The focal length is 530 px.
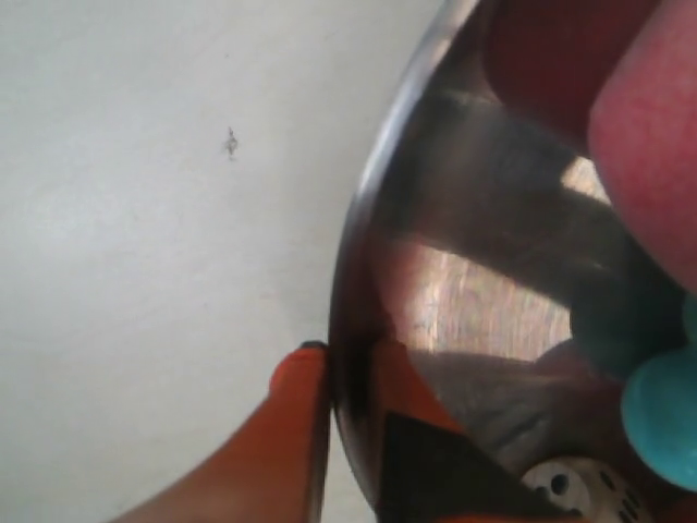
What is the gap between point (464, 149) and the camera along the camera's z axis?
0.11 m

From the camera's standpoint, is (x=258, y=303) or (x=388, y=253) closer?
(x=388, y=253)

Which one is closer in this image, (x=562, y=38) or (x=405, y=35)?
(x=562, y=38)

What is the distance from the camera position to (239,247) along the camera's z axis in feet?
0.53

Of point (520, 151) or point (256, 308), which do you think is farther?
point (256, 308)

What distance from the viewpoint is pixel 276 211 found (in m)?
0.16

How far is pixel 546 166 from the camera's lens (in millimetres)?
120

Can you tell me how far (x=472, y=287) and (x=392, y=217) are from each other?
0.097ft

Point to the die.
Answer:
(583, 491)

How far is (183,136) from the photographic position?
0.15 metres

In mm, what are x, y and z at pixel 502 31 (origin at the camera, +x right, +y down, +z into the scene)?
(30, -40, 104)

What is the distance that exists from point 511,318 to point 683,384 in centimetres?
3.9

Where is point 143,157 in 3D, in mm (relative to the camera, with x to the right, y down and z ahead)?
(-58, -23, 155)

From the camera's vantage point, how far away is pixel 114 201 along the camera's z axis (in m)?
0.16

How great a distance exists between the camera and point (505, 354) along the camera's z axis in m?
0.13

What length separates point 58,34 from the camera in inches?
5.71

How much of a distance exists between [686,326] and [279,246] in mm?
108
